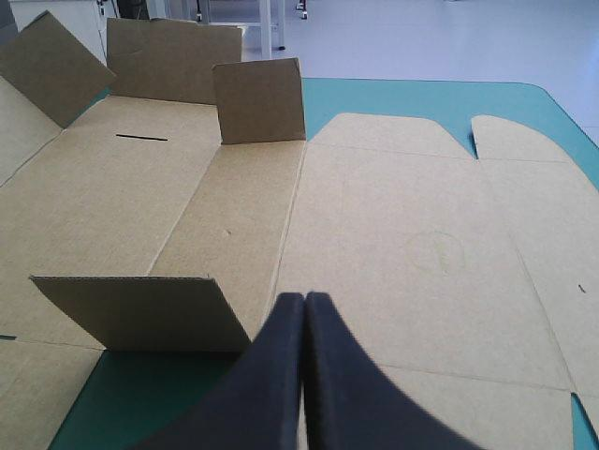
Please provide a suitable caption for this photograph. A partly folded cardboard blank rests before a dark gripper.
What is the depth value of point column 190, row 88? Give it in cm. 59.0 centimeters or so.
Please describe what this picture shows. A brown cardboard sheet with fold lines and some raised flaps lies on a teal-green surface, with dark gripper fingers visible at the bottom edge and a pale floor in the background.
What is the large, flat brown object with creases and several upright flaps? An unfolded cardboard box
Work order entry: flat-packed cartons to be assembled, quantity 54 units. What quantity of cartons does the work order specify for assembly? The work order specifies 54 units.
